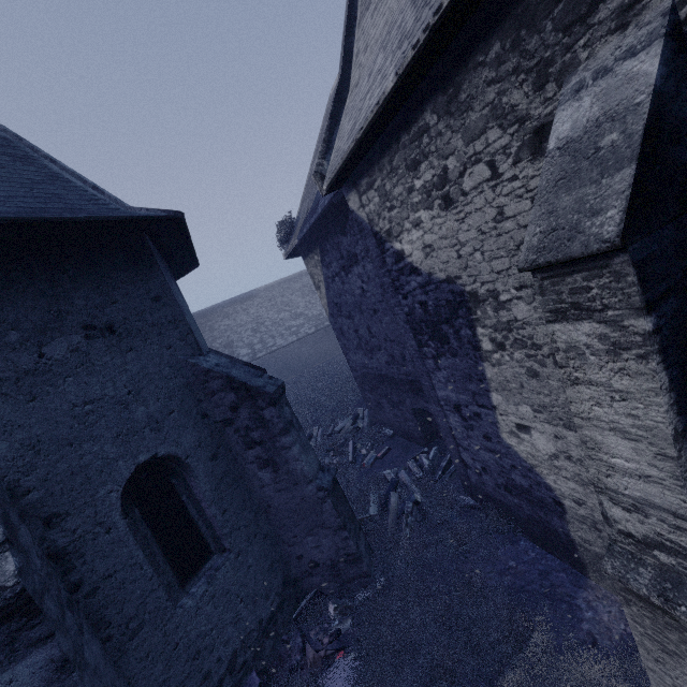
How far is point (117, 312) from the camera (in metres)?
4.93

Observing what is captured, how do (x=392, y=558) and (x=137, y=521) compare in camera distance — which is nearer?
(x=137, y=521)

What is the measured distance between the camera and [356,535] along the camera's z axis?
6199 mm

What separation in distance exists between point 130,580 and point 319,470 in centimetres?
299

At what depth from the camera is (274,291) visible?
36250 mm

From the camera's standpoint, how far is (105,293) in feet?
16.0

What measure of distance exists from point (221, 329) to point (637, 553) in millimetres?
33302

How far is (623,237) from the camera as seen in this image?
6.07 ft

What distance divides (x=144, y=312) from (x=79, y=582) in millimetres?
3437

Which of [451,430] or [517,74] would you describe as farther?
[451,430]

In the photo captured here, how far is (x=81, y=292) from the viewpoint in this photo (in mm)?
4621

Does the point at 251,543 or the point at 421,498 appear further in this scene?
the point at 421,498

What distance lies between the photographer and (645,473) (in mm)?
2309

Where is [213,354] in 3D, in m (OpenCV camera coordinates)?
(-2.31, 0.20, 6.08)

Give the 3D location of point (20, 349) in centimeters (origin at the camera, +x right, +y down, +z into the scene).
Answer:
(-372, 7, 396)

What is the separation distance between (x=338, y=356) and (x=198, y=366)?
23.3 metres

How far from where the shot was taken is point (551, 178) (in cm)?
245

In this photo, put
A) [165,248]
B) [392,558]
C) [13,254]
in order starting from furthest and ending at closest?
1. [165,248]
2. [392,558]
3. [13,254]

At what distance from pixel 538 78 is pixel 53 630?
19.7 ft

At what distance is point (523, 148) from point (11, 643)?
590 centimetres

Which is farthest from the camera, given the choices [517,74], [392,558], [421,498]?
[421,498]

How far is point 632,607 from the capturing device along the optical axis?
274 cm

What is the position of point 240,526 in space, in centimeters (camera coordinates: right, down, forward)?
(-167, 297, 558)
